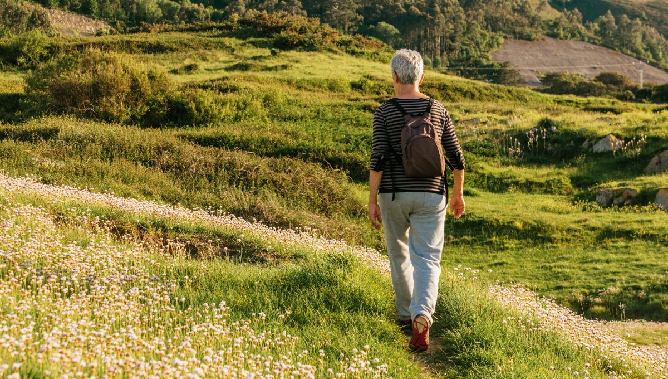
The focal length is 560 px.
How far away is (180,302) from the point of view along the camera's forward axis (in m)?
5.13

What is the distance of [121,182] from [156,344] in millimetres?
11495

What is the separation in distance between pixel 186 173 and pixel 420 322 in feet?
39.2

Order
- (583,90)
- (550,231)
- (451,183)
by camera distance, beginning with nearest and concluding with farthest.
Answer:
(550,231), (451,183), (583,90)

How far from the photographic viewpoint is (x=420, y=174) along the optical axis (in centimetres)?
478

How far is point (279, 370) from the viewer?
355 centimetres

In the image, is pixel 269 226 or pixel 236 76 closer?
pixel 269 226

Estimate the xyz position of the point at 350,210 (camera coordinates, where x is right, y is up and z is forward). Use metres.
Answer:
(0.47, -0.58, 15.66)

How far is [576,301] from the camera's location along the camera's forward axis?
10.5 metres

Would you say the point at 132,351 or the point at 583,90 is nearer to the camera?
the point at 132,351

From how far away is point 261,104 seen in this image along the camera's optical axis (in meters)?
26.9

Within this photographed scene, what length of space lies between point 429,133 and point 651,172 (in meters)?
17.8

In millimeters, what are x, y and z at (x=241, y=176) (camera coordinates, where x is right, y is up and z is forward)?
(-2600, 367, 15789)

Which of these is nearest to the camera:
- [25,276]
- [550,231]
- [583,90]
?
[25,276]

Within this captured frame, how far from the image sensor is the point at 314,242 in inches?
359

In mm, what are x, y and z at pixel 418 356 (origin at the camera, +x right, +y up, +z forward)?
(745, -1477, 4969)

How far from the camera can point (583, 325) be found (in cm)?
606

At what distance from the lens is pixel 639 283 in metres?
10.8

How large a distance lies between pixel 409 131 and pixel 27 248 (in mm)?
3862

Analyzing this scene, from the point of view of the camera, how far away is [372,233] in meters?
14.4

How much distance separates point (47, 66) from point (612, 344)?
25584 millimetres

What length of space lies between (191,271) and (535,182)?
16.3 meters

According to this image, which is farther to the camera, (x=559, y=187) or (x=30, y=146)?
(x=559, y=187)
